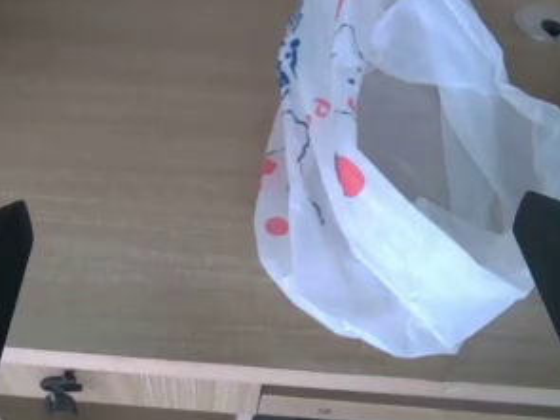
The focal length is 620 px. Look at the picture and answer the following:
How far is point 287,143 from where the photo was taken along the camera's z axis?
17.41 inches

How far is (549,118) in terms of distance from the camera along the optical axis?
0.48 m

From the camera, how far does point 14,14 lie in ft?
1.90

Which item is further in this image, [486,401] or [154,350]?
[486,401]

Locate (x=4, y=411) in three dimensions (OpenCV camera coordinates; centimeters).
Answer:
(-29.6, 21.7, 63.1)

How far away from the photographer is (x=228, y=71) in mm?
563

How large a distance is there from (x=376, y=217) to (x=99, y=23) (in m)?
0.36

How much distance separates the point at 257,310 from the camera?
42.1 cm

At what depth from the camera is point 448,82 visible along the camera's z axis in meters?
0.54

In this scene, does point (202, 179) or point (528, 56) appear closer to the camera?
point (202, 179)

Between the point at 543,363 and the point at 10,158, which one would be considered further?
the point at 10,158

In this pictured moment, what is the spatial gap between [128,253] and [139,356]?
0.08 meters

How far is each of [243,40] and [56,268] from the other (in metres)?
0.29

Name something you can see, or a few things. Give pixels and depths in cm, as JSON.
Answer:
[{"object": "bag", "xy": [403, 158], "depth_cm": 51.4}]

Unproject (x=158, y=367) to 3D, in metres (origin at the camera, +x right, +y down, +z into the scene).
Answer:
(-0.080, 0.104, 0.398)

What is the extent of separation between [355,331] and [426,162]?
183 mm

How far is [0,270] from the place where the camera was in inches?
4.18

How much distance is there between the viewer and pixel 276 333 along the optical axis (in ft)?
1.35
